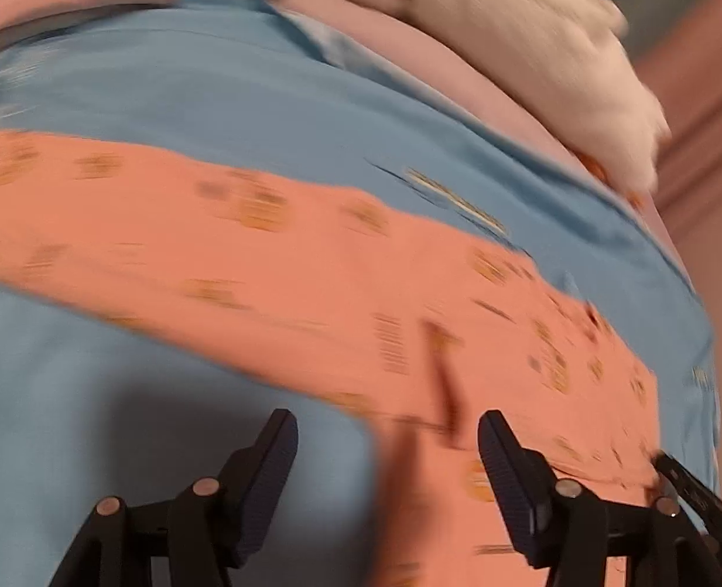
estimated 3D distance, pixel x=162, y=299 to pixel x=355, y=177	0.159 m.
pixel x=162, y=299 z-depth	0.134 m.
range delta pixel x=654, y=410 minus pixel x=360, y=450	0.148 m.
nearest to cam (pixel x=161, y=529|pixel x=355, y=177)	Pixel x=161, y=529.
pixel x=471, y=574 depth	0.120 m.
